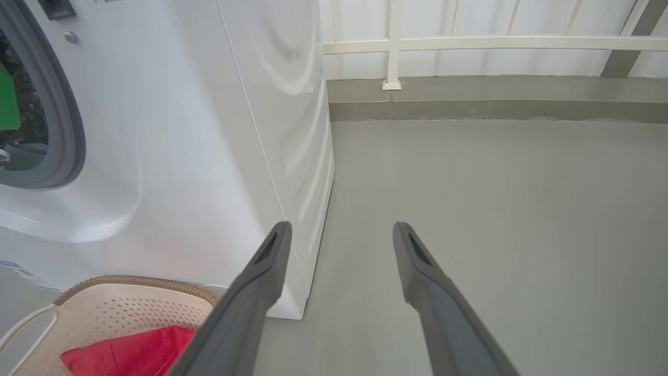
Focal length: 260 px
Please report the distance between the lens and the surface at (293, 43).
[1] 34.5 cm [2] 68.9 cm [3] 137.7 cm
1
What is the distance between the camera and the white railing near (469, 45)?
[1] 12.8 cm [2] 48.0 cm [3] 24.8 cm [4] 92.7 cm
4
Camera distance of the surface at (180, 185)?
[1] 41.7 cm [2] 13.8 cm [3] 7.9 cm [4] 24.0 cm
4
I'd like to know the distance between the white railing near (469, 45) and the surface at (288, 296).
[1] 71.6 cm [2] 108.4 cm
2
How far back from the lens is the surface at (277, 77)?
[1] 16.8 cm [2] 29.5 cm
2
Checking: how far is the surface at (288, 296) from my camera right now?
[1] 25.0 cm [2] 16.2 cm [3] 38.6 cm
3
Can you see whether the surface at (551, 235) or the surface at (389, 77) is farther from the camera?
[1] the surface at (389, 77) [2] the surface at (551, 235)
1
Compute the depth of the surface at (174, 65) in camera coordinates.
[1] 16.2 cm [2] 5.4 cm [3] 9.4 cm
1
